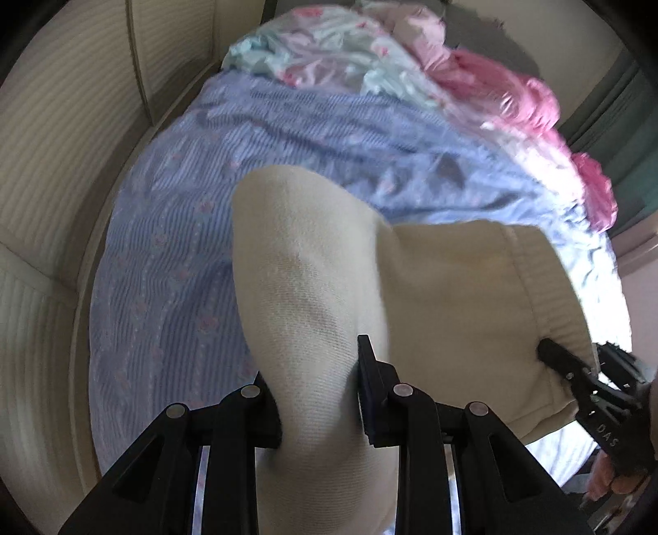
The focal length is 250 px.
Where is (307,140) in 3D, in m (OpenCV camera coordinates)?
(-0.025, -0.197, 0.321)

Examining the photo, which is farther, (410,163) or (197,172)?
(410,163)

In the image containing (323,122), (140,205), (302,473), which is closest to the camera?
(302,473)

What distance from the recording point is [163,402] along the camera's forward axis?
0.192m

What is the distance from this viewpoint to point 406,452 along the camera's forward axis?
53 mm

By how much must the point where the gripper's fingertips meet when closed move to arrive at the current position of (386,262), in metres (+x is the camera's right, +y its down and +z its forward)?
(0.046, -0.047, 0.053)

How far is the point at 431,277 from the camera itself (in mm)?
179

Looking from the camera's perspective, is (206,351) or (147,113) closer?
(206,351)

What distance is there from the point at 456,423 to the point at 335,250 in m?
0.097

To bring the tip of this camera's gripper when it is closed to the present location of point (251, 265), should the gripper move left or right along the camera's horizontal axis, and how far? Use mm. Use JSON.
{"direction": "left", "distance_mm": 34}

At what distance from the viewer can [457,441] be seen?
6.0 centimetres

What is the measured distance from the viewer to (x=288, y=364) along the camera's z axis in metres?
0.087

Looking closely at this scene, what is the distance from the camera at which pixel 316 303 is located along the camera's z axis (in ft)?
0.345

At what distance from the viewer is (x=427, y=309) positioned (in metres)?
0.174

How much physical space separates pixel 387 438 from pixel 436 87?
0.723 m

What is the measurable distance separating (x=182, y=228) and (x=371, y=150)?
0.283 metres

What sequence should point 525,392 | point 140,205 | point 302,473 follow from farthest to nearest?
point 140,205 → point 525,392 → point 302,473

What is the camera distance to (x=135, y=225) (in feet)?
0.829

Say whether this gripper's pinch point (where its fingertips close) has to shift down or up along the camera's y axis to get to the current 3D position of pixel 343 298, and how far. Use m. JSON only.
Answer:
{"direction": "up", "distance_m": 0.026}

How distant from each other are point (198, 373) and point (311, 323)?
180 mm

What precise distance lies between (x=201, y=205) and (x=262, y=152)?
0.112m

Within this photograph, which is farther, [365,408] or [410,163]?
[410,163]

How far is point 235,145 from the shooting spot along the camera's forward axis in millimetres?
305

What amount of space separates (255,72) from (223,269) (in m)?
0.491

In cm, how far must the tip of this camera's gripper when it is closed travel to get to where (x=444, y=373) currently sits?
9.4

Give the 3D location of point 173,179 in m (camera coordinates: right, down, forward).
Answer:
(-0.208, -0.136, 0.280)

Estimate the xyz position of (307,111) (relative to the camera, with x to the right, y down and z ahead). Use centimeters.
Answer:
(-3.1, -29.3, 37.2)
